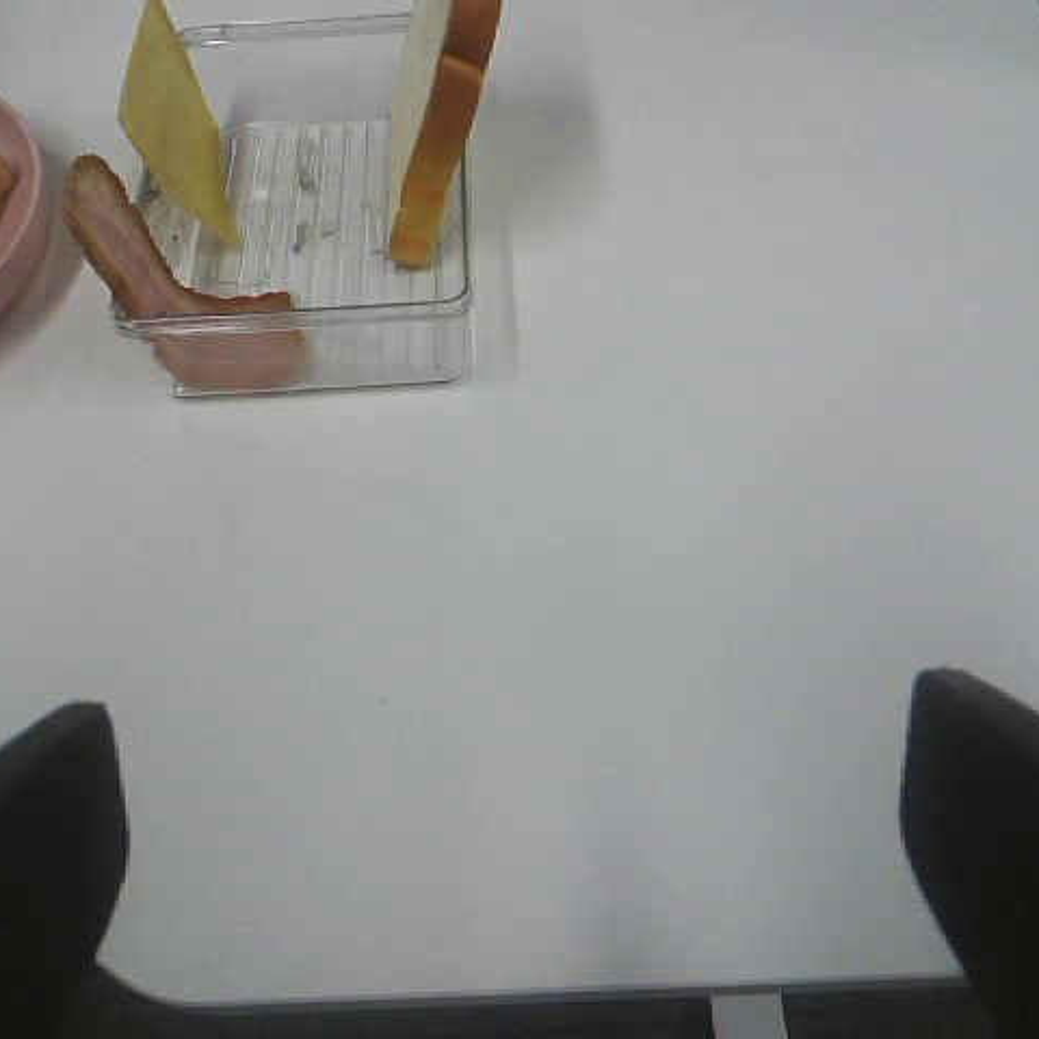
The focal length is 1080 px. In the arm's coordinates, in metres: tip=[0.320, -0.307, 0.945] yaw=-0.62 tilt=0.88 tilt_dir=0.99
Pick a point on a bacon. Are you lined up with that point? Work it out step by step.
Bacon: pixel (109, 228)
Spot straight below the gripper: (511, 965)
Error right in the picture ≈ -0.142 m
Error up in the picture ≈ 0.240 m
Picture right, in the arm's axes = (cos(yaw), sin(yaw)) = (cos(-0.62), sin(-0.62)) = (0.814, -0.581)
Picture up, in the arm's axes = (-sin(yaw), cos(yaw)) = (0.581, 0.814)
Move = error right · picture right + error up · picture up = -0.142 · (0.814, -0.581) + 0.240 · (0.581, 0.814) = (0.024, 0.278) m
Goal = tip + move = (0.320, -0.307) + (0.024, 0.278) = (0.344, -0.029) m
Distance to move = √(0.024² + 0.278²) = 0.279 m
Lined up (within 0.02 m)? 0.279 ≥ 0.02, so no
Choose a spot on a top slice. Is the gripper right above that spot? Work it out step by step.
Top slice: pixel (449, 42)
Spot straight below the gripper: (511, 965)
Error right in the picture ≈ -0.018 m
Error up in the picture ≈ 0.298 m
Picture right, in the arm's axes = (cos(yaw), sin(yaw)) = (cos(-0.62), sin(-0.62)) = (0.814, -0.581)
Picture up, in the arm's axes = (-sin(yaw), cos(yaw)) = (0.581, 0.814)
Move = error right · picture right + error up · picture up = -0.018 · (0.814, -0.581) + 0.298 · (0.581, 0.814) = (0.158, 0.253) m
Goal = tip + move = (0.320, -0.307) + (0.158, 0.253) = (0.478, -0.054) m
Distance to move = √(0.158² + 0.253²) = 0.298 m
Lined up (within 0.02 m)? 0.298 ≥ 0.02, so no
